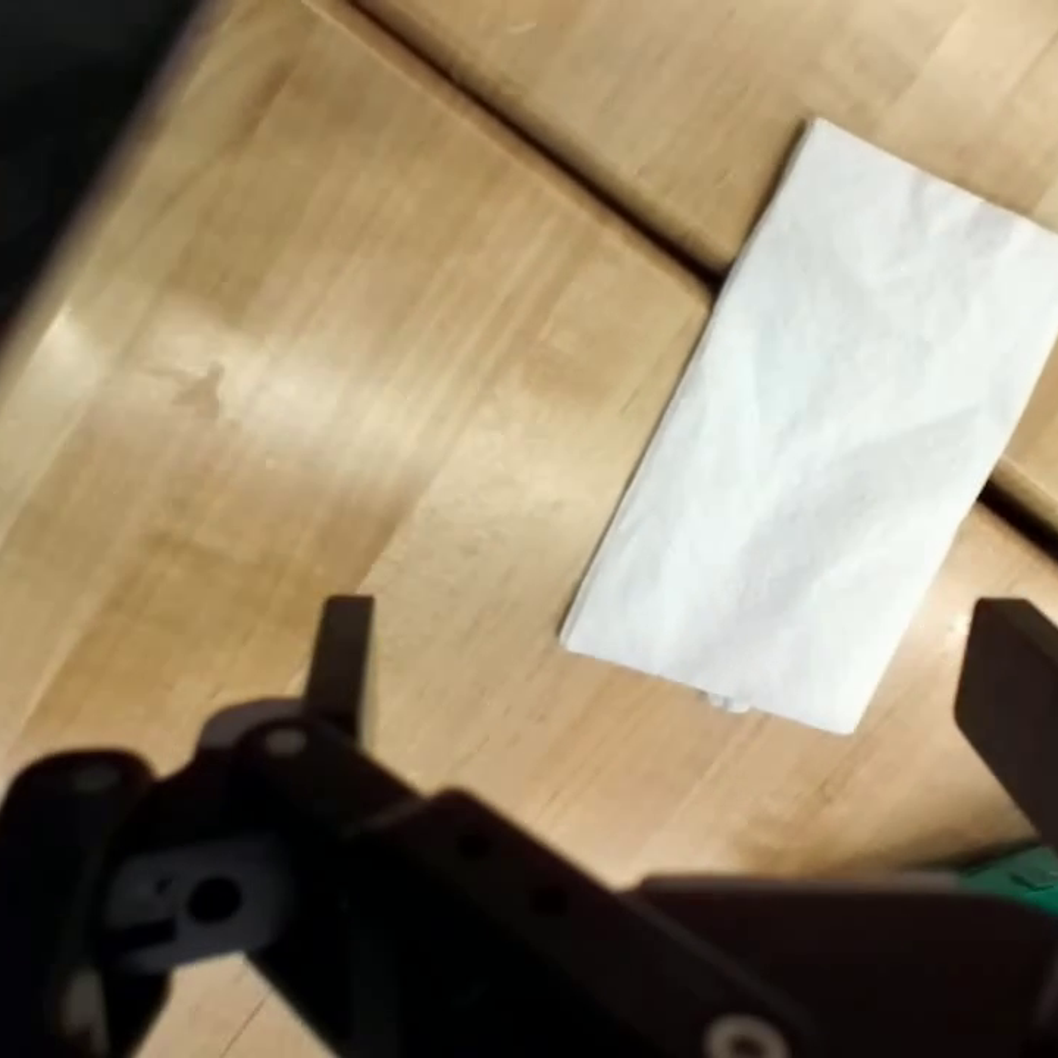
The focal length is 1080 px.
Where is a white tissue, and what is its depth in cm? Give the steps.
Pixel: (898, 291)
Endpoints: (707, 692), (952, 186)
Size in the image = √((952 − 707)² + (692 − 186)²) = 562 px
Physical size ≈ 14.7 cm
Distance = focal length × physical size / size in the image = 1080 × 14.7 / 562 = 28.2 cm
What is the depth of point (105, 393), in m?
0.239
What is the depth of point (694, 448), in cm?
28.1
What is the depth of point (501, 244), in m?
0.248
